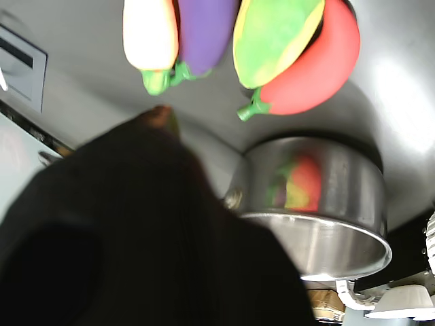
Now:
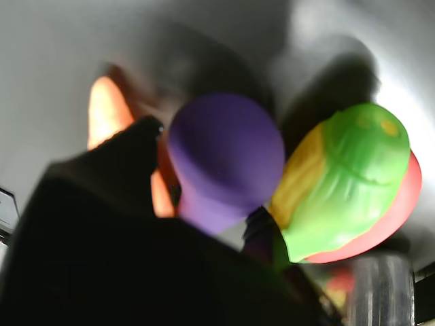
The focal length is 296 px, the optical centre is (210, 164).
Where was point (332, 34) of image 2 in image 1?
out of view
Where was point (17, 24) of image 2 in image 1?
out of view
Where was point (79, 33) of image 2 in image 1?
out of view
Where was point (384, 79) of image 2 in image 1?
out of view
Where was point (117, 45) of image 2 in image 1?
out of view
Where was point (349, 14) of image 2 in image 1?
out of view
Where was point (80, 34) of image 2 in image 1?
out of view
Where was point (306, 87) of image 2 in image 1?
out of view
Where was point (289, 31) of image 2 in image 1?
out of view
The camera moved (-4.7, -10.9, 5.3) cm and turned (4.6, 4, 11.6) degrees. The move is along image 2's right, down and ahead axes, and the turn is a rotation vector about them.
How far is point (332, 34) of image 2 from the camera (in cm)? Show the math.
Match in image 1: out of view, so can't triangulate
Depth ≈ 10.5 cm
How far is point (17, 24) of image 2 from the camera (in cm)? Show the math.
Match in image 1: out of view, so can't triangulate
Depth ≈ 11.2 cm
